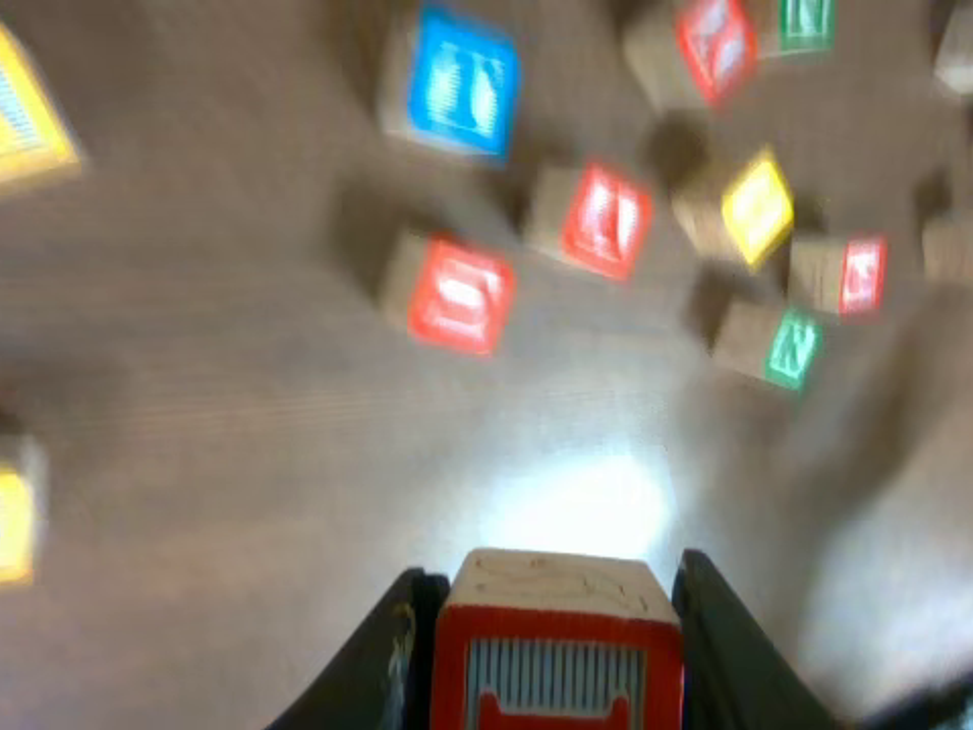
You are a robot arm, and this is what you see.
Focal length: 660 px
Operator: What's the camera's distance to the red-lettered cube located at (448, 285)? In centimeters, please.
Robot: The camera is 20.9 cm from the red-lettered cube located at (448, 285).
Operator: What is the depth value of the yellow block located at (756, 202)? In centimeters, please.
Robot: The camera is 26.1 cm from the yellow block located at (756, 202).
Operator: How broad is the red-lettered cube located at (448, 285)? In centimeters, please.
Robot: Something like 4.4 cm.
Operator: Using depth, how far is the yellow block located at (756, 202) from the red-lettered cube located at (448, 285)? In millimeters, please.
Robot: It's about 132 mm.
